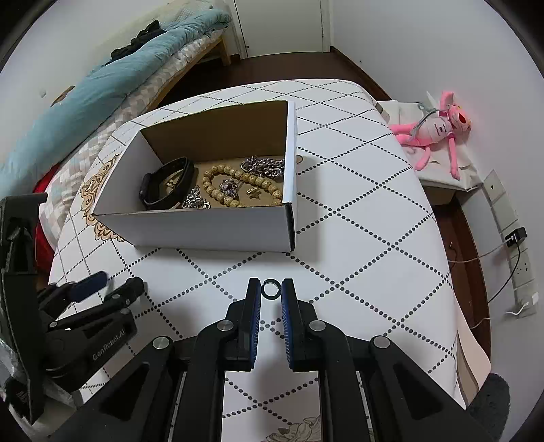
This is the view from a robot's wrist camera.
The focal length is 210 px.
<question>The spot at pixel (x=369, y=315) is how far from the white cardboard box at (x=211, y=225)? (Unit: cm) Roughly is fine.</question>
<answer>14 cm</answer>
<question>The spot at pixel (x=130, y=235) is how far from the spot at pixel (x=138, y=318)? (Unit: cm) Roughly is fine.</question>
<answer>8 cm</answer>
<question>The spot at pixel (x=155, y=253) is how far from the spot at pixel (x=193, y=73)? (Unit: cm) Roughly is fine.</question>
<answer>224 cm</answer>
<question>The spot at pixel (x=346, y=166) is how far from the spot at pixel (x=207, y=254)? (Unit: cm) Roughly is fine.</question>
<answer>17 cm</answer>
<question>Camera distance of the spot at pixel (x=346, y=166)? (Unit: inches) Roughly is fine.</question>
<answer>8 in</answer>
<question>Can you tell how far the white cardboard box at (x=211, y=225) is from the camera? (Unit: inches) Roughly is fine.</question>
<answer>6 in</answer>
